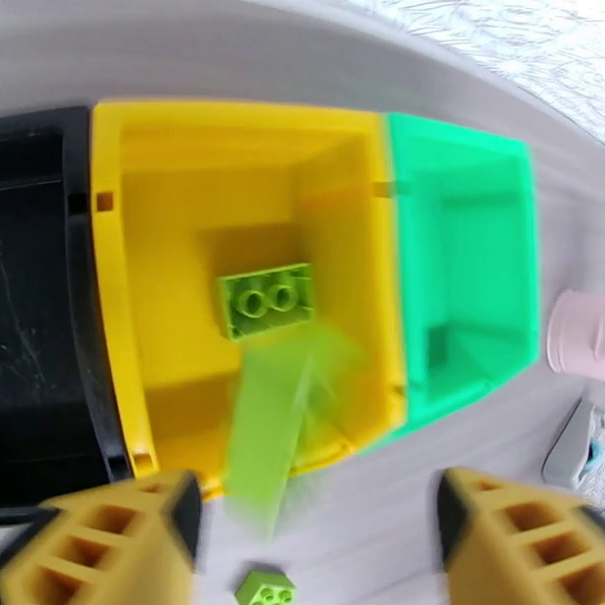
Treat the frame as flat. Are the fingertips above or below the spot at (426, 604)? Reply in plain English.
In the frame, the fingertips are above the spot at (426, 604).

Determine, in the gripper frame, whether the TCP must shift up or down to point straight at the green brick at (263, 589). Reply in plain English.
In the gripper frame, pointing straight at the green brick at (263, 589) requires the gripper to move down.

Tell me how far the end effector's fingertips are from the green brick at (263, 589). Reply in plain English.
20.8 centimeters from the fingertips.

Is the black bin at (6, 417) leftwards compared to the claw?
Yes.

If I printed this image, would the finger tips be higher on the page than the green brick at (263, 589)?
Yes.

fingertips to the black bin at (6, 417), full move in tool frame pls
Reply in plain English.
The fingertips will meet the black bin at (6, 417) after a gripper-frame move of 15.8 centimeters left, 4.9 centimeters down and 6.0 centimeters forward.

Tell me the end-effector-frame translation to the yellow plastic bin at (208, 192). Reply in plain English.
Shift 5.2 centimeters left, 3.5 centimeters up and 15.2 centimeters forward.

